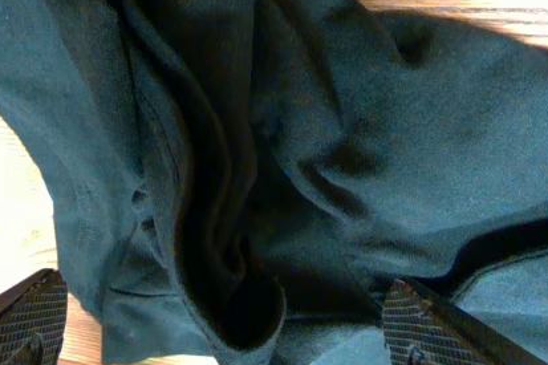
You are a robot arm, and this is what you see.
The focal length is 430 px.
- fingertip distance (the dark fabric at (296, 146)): 7 centimeters.
